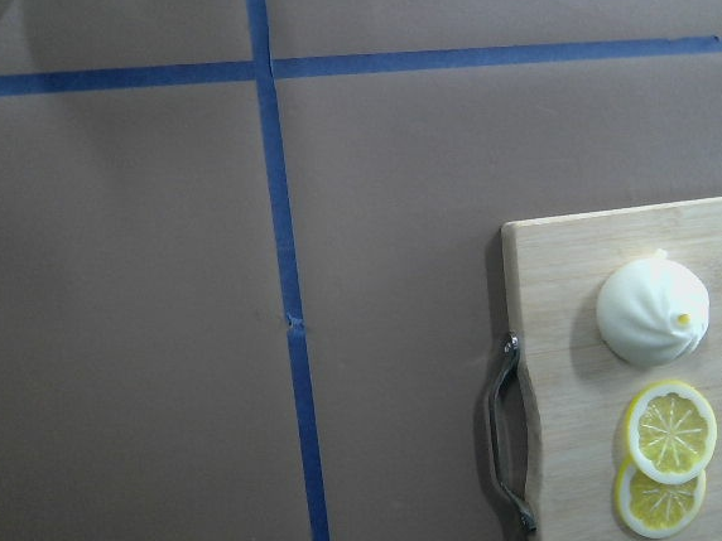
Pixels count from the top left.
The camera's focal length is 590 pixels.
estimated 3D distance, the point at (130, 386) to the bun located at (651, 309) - 10.6in
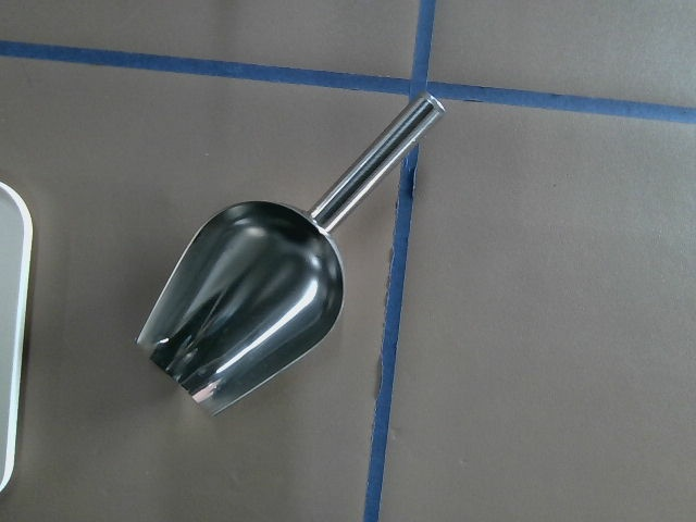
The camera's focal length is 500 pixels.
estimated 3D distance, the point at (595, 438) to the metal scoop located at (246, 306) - 9.7in
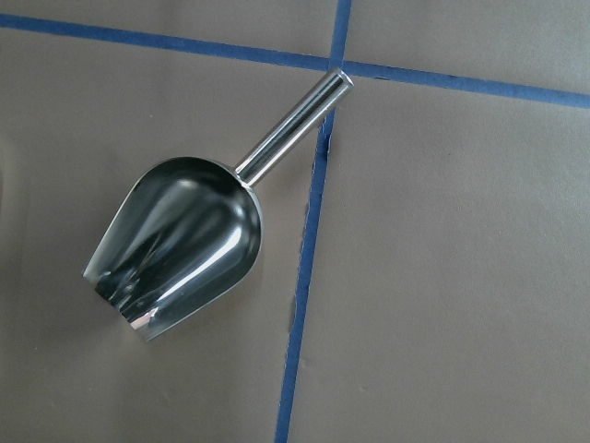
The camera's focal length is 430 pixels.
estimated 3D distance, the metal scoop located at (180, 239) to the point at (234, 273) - 1.8in
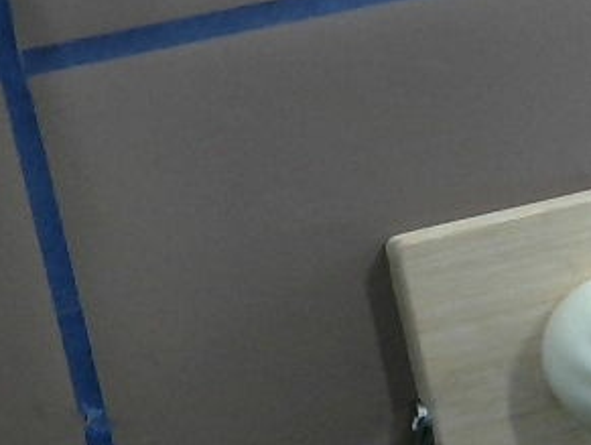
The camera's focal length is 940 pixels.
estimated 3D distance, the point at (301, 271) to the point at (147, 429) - 3.2in
